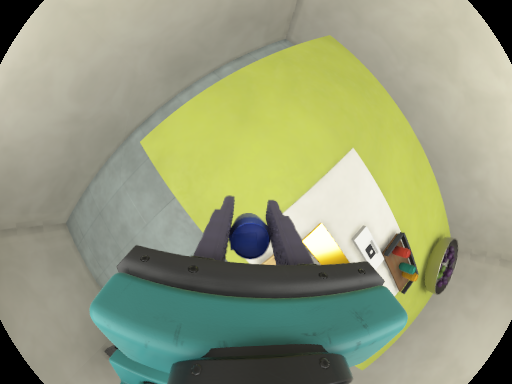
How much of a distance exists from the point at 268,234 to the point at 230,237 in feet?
0.11

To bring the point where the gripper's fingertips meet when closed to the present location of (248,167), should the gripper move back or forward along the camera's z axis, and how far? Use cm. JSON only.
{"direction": "forward", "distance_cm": 33.3}

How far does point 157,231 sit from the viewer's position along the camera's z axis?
3.920ft

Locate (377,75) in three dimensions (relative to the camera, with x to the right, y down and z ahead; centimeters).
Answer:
(101.6, -97.5, 95.1)

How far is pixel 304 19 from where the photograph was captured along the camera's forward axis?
3.281 ft

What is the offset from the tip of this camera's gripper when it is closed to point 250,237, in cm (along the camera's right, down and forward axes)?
(0.2, 2.1, -6.2)

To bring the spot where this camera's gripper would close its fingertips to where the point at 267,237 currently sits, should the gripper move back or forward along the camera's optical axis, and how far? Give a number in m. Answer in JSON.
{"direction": "back", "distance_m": 0.059}

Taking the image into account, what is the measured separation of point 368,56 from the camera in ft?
2.88

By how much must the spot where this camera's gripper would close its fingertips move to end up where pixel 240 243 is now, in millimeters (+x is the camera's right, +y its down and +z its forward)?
(-7, 26, -63)

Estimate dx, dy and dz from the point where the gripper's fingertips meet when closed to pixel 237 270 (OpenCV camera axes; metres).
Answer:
(-0.001, 0.016, -0.138)

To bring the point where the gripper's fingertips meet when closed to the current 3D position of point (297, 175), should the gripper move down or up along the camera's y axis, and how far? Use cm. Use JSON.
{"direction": "up", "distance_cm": 7.2}

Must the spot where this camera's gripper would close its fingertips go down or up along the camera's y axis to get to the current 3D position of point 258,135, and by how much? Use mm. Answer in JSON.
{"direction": "up", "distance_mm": 205}

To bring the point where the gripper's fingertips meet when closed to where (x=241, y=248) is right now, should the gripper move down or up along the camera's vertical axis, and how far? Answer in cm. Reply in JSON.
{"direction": "down", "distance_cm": 3.1}

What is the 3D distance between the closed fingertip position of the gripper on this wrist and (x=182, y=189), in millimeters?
389

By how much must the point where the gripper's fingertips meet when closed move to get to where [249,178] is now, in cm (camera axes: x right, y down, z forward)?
(-1.4, -6.1, 33.2)

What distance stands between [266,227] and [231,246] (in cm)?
3.6

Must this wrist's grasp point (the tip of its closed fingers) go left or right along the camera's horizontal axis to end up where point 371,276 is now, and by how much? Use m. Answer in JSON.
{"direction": "right", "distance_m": 0.066}

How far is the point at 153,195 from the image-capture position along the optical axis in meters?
1.21

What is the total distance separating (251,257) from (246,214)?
2.34 inches

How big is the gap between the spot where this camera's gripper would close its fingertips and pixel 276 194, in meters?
0.34
